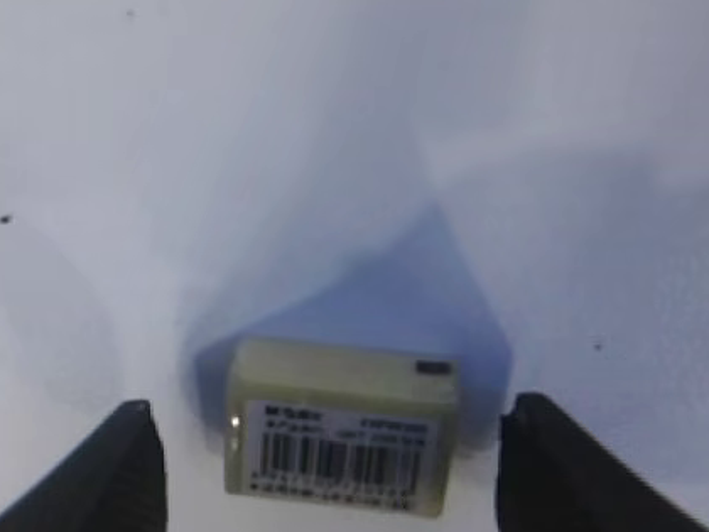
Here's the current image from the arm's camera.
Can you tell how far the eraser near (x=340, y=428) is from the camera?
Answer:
About 11.6 cm
